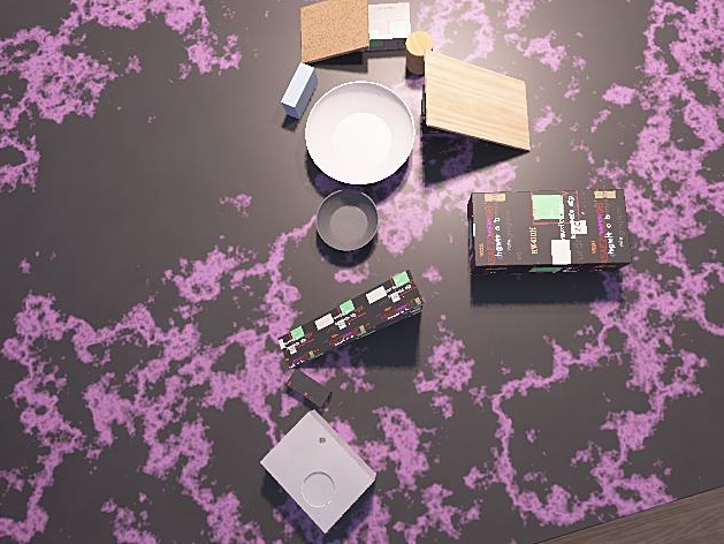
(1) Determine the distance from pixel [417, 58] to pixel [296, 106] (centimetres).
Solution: 17.8 centimeters
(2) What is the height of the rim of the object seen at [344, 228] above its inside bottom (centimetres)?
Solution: 2.2 centimeters
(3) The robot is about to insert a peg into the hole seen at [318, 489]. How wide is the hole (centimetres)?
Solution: 3.9 centimeters
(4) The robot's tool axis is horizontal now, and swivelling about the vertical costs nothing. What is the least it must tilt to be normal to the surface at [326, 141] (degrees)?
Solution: 54°
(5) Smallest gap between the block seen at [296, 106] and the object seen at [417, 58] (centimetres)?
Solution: 12.9 centimeters
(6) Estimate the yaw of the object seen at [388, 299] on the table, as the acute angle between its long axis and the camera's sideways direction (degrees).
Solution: 23°
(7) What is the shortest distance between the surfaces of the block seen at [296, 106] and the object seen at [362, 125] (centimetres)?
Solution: 2.4 centimeters
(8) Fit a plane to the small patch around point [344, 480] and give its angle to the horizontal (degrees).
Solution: 0°
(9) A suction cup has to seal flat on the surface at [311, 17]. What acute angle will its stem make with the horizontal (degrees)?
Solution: 69°
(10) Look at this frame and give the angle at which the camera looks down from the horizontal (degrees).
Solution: 80°
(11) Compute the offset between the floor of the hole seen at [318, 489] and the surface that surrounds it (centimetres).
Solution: 0.3 centimeters
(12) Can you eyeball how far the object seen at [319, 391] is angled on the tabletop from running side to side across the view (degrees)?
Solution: 32°
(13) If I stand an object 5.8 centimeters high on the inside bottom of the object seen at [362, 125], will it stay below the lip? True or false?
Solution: false
